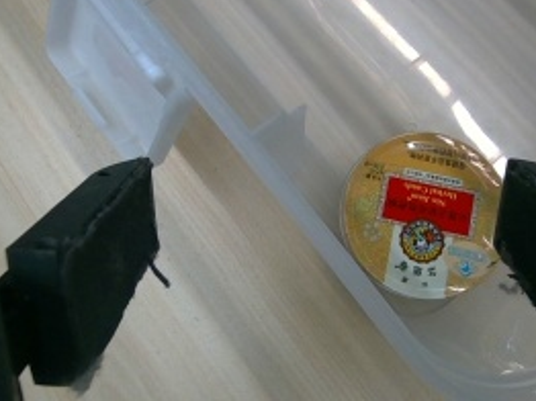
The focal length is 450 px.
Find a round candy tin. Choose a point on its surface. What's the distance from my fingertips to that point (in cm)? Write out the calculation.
Where the fingertips would meet: pixel (322, 189), depth ~ 11.2 cm
Round candy tin: pixel (424, 185), depth ~ 18.4 cm
Forward = object depth - fingertip depth = 18.4 - 11.2 = 7.2 cm
Right of the fingertips ~ 4.8 cm
Down from the fingertips ~ 0.4 cm
Straight-line distance = sqrt(forward**2 + right**2 + down**2) = sqrt(7.2**2 + 4.8**2 + 0.4**2) = 8.7 cm
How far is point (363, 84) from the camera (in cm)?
22.3
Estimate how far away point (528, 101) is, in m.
0.220
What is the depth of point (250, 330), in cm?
19.9
